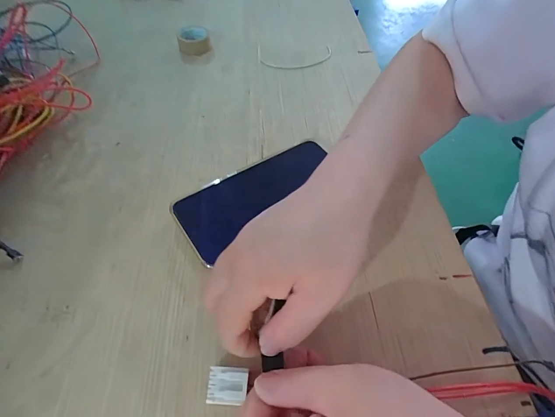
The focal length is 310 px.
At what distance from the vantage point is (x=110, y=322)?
22.8cm

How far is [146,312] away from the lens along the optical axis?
0.766 feet

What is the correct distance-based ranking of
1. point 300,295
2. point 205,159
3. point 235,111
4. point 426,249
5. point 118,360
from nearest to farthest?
point 300,295 < point 118,360 < point 426,249 < point 205,159 < point 235,111

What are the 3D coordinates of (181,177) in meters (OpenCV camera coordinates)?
(-0.095, -0.030, 0.310)

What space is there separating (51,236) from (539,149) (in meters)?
0.39

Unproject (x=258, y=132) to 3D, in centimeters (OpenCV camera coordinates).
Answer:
(-2.1, -8.5, 34.9)

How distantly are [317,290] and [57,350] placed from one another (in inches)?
7.34

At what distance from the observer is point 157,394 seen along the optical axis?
0.21 m

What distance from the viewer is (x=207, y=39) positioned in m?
0.43

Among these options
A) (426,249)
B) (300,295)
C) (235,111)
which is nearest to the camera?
(300,295)

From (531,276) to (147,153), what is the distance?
1.213 feet

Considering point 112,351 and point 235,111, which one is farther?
point 235,111

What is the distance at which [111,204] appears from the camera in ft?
0.95

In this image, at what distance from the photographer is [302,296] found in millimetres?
171

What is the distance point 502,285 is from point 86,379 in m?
0.38

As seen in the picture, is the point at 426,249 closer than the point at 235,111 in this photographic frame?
Yes

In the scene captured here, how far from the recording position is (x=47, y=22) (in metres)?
0.43

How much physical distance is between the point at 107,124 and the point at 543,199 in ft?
1.32

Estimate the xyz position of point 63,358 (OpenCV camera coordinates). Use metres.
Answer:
(-0.145, 0.102, 0.212)

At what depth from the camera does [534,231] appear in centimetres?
24.0

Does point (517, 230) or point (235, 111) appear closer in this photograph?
point (517, 230)

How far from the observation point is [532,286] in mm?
263

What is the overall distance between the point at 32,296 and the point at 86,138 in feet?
0.56
